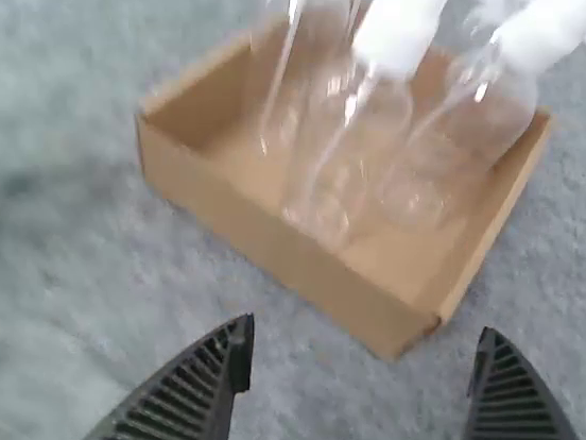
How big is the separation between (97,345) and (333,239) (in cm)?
13.8

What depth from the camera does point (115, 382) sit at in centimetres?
20.8

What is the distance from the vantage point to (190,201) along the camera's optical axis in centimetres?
25.2

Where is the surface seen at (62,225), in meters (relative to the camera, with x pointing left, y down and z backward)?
(0.114, 0.003, -0.238)

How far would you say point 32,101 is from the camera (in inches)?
11.43

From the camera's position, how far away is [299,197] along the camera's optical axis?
0.962ft

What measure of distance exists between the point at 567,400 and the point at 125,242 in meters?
0.233

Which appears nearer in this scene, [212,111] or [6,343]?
[6,343]

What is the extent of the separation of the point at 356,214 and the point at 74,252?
0.158 m

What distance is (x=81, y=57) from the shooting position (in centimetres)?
33.2

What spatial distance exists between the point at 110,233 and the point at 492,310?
7.97 inches

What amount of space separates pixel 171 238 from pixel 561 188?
0.846 ft

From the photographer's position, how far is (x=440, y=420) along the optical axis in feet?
0.728

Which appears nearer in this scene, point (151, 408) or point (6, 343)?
point (151, 408)

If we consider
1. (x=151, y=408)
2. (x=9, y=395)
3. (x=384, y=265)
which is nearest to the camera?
(x=151, y=408)

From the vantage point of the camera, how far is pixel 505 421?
8.8 cm

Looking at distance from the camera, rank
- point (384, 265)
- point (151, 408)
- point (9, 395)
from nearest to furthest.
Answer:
1. point (151, 408)
2. point (9, 395)
3. point (384, 265)

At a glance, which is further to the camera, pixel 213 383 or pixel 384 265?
pixel 384 265

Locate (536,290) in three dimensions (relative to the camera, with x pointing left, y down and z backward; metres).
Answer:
(-0.136, 0.039, -0.269)

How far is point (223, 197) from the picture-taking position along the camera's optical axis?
0.232 metres

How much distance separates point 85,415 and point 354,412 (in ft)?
0.377

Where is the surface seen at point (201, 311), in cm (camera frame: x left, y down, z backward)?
(4.4, 4.4, -22.9)

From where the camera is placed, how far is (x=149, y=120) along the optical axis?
238 mm
